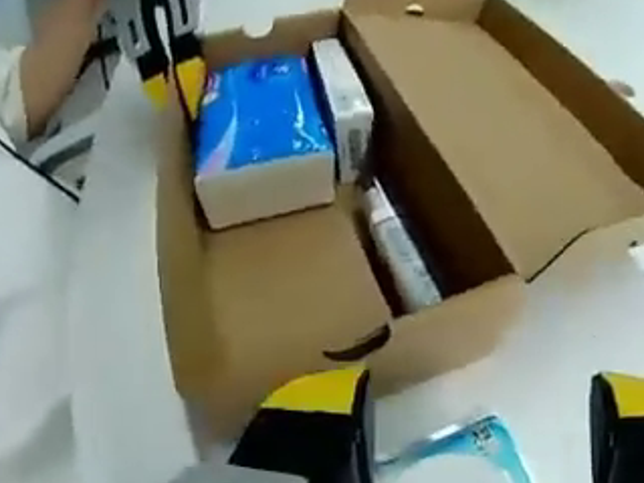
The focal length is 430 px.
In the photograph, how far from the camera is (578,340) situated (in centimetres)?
23.2

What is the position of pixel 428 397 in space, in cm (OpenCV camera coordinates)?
(5.6, 9.1, 23.1)

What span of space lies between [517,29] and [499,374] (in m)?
0.301

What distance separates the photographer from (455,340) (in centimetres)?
19.3

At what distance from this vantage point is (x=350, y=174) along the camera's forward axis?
12.75 inches

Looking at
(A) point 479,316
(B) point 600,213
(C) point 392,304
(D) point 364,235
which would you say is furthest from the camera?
(D) point 364,235

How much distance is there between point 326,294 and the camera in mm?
273

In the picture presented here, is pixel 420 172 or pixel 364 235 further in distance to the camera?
pixel 364 235

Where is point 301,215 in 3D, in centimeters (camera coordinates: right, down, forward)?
(-1.5, -1.9, 31.7)

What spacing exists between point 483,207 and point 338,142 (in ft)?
0.440

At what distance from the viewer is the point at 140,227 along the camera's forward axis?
0.334 m

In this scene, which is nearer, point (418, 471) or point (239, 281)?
point (418, 471)

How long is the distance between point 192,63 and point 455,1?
0.839 ft

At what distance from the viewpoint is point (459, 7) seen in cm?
35.9

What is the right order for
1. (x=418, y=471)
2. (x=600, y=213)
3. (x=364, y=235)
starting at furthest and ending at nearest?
(x=364, y=235)
(x=600, y=213)
(x=418, y=471)

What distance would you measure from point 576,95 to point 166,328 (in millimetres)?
320

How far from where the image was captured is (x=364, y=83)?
0.307 m

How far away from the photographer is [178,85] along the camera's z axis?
318 millimetres

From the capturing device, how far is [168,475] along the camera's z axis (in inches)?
8.63

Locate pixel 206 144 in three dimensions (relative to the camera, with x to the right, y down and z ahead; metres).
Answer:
(-0.084, -0.063, 0.287)

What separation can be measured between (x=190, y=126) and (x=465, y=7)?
286 millimetres

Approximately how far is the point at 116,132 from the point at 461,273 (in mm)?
383

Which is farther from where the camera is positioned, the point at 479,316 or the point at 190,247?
the point at 190,247
